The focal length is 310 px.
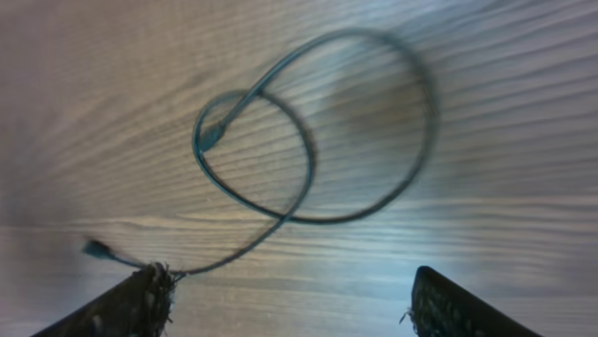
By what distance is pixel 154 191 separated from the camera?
0.984 ft

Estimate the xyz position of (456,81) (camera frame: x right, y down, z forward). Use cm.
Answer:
(9.7, -5.3, 19.1)

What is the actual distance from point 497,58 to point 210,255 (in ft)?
0.927

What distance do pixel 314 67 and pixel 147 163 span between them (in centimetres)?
18.2

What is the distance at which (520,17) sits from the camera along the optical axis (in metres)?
0.171

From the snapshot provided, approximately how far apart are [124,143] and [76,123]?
6.0 cm

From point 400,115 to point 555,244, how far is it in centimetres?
13.4

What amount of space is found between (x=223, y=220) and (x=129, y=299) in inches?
8.51

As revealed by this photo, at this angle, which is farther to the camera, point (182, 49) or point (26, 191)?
point (26, 191)

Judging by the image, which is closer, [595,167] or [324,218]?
[595,167]

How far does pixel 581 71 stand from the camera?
17.1cm

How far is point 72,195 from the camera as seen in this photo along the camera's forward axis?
341 mm

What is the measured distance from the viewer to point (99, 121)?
0.291 meters

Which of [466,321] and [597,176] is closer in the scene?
[466,321]

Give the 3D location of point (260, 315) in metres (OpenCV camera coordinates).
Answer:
(-0.039, 0.149, 0.315)

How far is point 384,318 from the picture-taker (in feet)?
0.884

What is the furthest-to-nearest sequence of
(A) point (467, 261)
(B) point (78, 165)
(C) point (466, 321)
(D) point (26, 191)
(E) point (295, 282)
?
(D) point (26, 191), (B) point (78, 165), (E) point (295, 282), (A) point (467, 261), (C) point (466, 321)

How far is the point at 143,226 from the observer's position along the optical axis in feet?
1.056

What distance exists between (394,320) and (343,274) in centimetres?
5.9

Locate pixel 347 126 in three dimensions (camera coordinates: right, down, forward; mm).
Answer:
(35, -30, 221)

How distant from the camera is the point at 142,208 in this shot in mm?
313

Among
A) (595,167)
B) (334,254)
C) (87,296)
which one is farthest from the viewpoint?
(87,296)

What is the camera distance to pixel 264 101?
0.767ft
